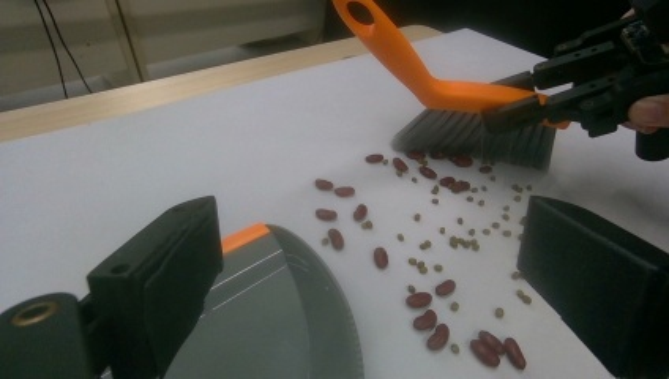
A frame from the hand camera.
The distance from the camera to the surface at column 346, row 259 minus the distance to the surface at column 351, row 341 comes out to 0.068 m.
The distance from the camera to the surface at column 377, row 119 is 0.352 m.
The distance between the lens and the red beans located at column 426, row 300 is 0.199 m.
